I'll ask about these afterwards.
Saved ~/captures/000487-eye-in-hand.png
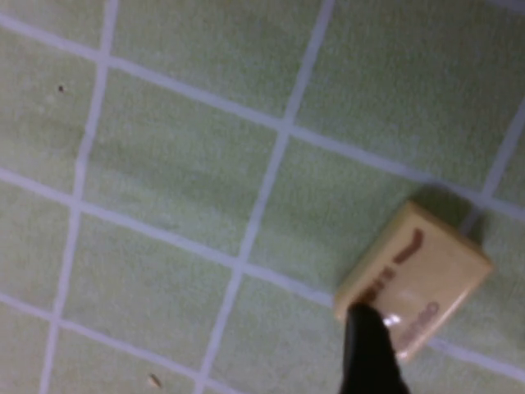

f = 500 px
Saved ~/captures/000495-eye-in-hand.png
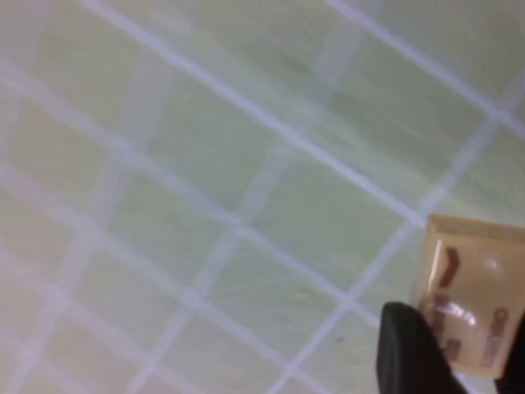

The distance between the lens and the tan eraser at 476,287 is 10.8 cm.
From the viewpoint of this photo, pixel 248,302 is 19.9 cm away.
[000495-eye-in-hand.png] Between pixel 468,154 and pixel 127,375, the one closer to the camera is pixel 468,154.
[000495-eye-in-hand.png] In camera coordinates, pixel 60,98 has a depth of 18.6 cm.
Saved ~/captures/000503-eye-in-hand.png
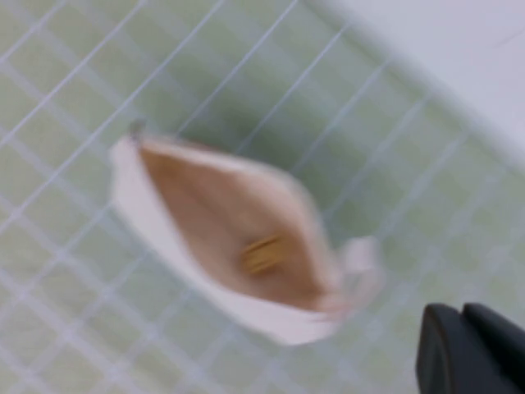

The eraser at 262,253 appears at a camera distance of 37.7 cm.
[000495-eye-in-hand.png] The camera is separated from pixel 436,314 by 11.2 cm.
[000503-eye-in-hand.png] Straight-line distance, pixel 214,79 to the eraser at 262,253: 16.7 cm.
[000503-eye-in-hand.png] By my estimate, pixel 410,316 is 44.2 cm from the camera.
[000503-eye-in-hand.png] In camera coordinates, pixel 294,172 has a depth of 44.3 cm.
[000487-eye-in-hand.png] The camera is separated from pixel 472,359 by 13.6 cm.
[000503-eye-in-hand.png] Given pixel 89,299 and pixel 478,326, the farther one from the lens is pixel 89,299.
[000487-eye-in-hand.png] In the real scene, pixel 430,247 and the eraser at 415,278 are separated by 0.9 cm, point to point.
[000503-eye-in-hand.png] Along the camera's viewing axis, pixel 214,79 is 44.2 cm out.
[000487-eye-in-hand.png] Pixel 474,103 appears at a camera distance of 11.6 cm.
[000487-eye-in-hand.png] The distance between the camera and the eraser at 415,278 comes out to 12.2 cm.
